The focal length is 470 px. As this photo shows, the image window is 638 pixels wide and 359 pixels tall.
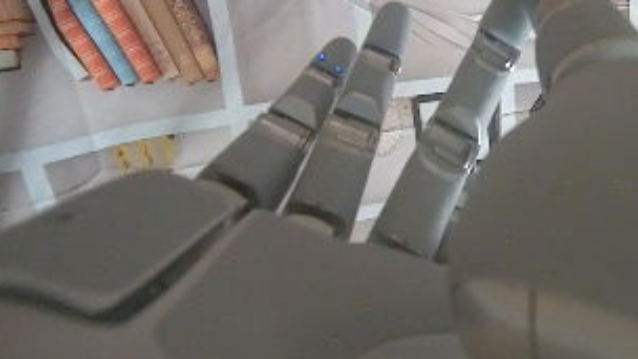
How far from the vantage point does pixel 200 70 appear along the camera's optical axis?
1.815ft

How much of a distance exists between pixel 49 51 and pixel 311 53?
24.9 centimetres

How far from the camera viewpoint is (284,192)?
123 millimetres

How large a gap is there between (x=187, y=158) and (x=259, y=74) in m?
0.120

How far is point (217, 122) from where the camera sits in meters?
0.572

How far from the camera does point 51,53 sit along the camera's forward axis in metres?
0.543

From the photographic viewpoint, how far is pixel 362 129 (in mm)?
133

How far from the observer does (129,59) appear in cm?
55.0

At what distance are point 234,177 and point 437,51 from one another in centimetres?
47.3

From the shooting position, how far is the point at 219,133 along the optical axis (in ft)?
1.890

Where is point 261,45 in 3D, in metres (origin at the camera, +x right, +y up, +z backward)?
(-0.058, 0.138, -0.542)

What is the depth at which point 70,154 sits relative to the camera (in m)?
0.581

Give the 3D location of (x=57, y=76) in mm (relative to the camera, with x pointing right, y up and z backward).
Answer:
(-249, 99, -552)

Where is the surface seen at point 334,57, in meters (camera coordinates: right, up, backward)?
(0.006, 0.038, -0.158)

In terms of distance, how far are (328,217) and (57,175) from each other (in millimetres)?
540

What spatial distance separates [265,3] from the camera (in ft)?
1.730
